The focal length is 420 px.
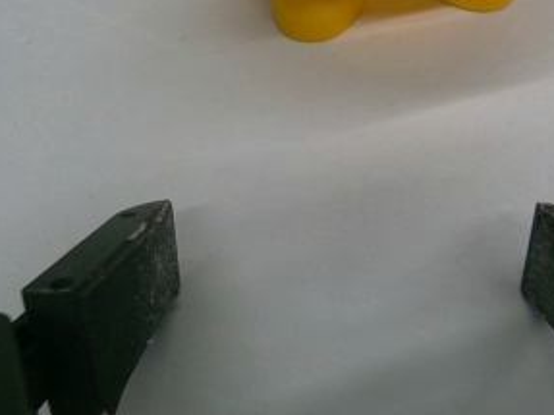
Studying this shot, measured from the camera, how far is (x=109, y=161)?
0.401 ft

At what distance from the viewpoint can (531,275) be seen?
8.5 cm

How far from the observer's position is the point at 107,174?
0.394ft

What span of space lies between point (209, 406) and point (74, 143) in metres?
0.083

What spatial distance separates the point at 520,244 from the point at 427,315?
3.1 cm

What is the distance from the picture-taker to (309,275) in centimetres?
10.3

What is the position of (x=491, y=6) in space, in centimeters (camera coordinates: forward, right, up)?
(13.7, 7.4, 7.0)

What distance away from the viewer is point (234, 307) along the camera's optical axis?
3.96 inches

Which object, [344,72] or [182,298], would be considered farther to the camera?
[344,72]

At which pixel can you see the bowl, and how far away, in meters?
(325, 4), 0.130 meters

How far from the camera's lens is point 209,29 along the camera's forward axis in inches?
5.66

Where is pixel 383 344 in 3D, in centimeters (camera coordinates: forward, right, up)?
(9.4, 2.4, -3.1)

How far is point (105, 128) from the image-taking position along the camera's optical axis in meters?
0.128

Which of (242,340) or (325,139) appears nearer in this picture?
(242,340)

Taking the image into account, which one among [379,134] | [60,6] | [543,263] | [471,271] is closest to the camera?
[543,263]

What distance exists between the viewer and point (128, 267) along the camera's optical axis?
0.073 m

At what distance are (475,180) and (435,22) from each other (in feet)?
0.208

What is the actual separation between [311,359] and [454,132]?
7.5 cm
